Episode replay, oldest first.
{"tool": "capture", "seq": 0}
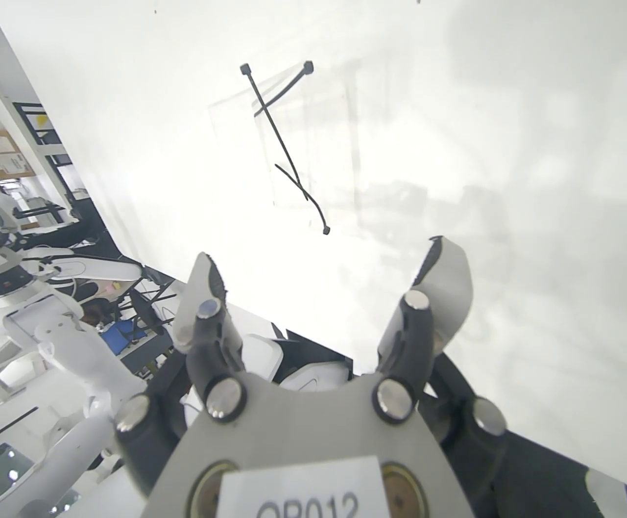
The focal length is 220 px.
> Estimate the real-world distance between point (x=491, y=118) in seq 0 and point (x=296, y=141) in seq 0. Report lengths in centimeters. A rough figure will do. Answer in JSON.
{"answer_cm": 13}
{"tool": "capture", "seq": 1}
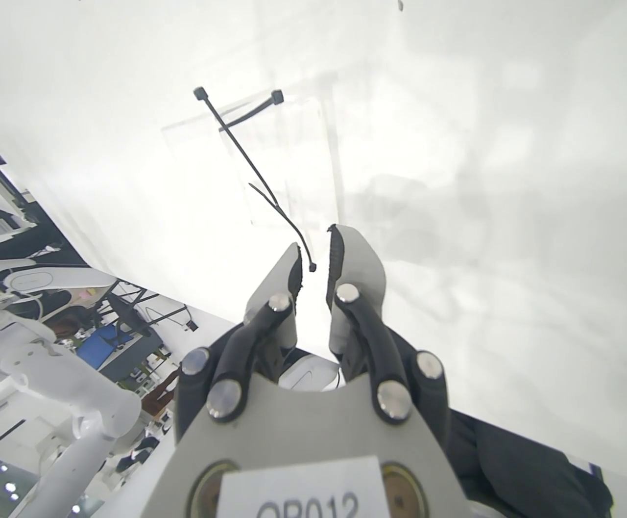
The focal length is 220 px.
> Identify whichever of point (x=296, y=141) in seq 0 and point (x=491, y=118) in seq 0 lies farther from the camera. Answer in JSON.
{"answer": "point (x=296, y=141) in seq 0"}
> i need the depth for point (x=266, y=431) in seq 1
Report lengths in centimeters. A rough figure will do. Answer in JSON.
{"answer_cm": 5}
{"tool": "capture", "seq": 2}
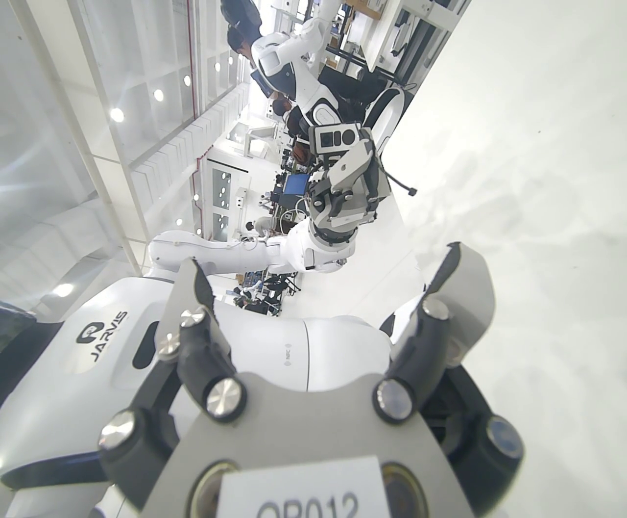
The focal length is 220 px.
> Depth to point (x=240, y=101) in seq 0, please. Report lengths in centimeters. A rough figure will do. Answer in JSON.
{"answer_cm": 20}
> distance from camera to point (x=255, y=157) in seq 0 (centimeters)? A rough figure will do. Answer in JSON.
{"answer_cm": 22}
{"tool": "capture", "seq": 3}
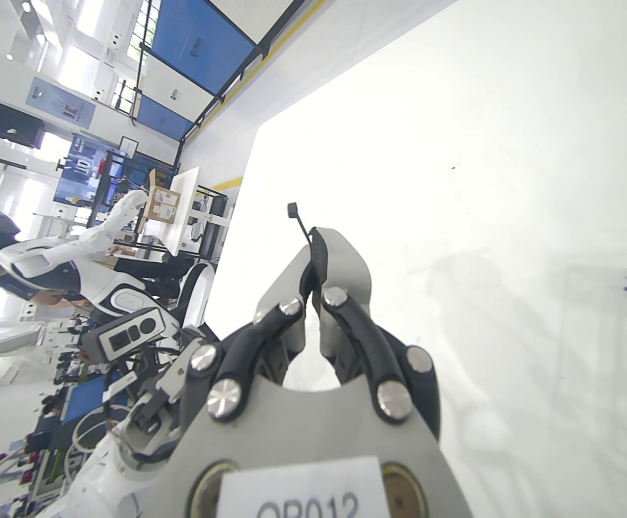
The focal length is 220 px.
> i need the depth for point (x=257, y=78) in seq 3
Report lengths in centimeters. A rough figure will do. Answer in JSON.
{"answer_cm": 255}
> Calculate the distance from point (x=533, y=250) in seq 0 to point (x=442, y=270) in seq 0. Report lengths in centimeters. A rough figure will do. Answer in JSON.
{"answer_cm": 8}
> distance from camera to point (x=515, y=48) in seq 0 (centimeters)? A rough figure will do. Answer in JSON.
{"answer_cm": 10}
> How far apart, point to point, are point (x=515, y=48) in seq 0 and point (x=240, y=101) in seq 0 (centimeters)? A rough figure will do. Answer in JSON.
{"answer_cm": 20}
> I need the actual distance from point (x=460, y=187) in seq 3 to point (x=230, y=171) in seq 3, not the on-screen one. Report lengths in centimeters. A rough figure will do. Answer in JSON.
{"answer_cm": 290}
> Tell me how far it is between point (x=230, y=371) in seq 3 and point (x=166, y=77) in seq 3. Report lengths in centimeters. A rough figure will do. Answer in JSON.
{"answer_cm": 440}
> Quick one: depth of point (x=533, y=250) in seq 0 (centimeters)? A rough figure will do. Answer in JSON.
{"answer_cm": 13}
